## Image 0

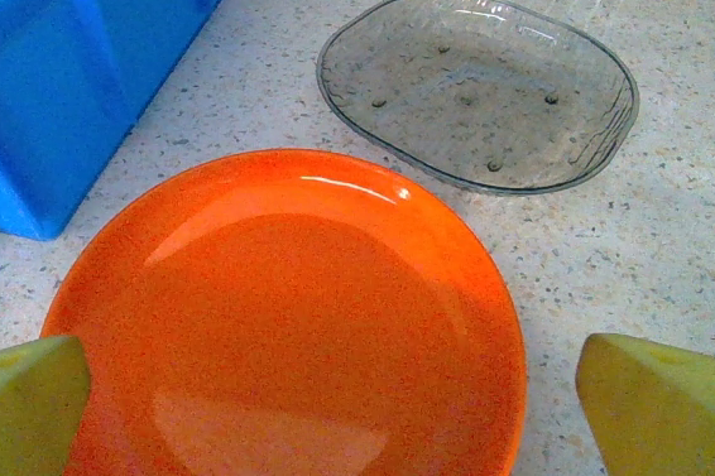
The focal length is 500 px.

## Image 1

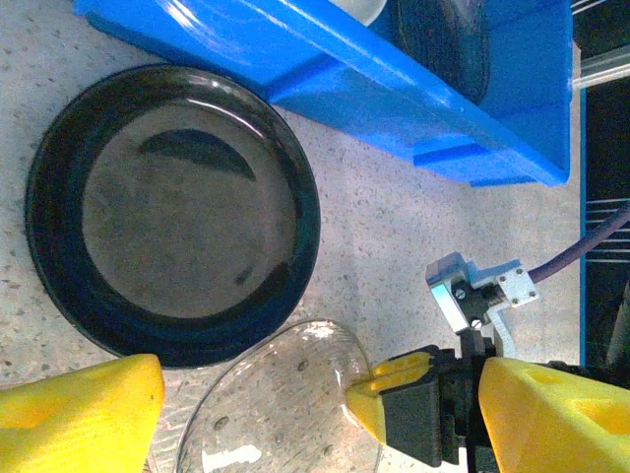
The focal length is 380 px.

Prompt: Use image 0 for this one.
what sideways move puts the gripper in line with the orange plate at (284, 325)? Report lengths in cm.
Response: left by 1.5cm

